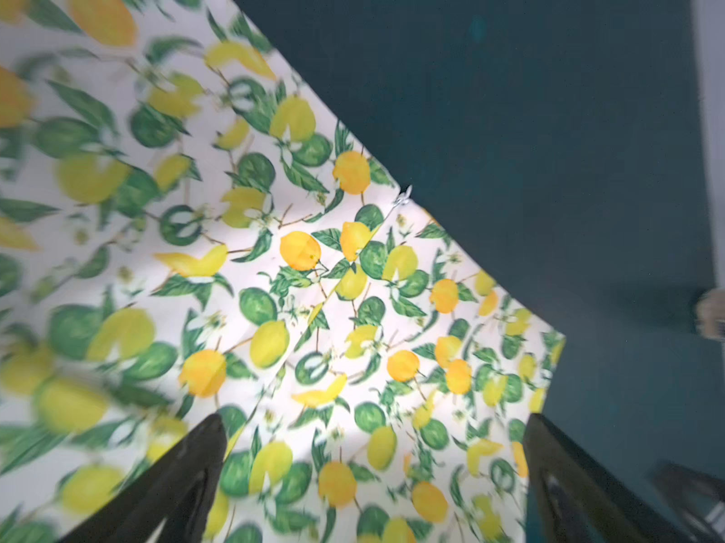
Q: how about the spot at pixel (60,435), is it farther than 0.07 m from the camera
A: Yep.
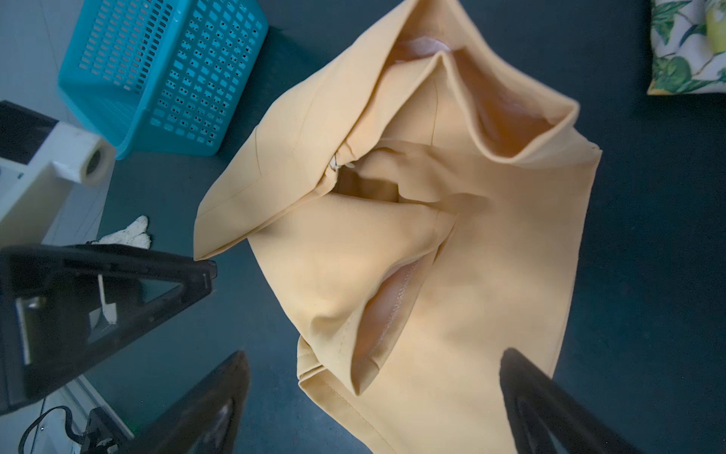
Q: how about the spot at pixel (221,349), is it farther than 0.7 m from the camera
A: Nope.
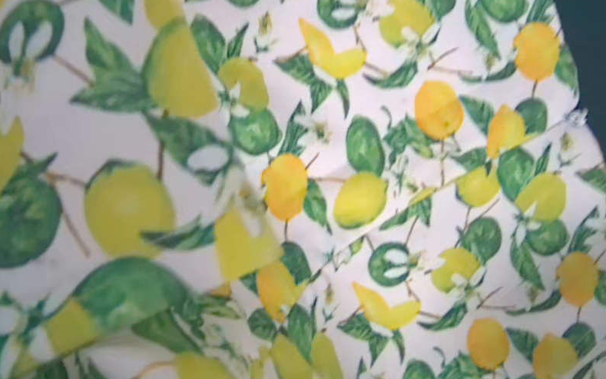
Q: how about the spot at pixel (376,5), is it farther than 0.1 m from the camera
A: Yep.
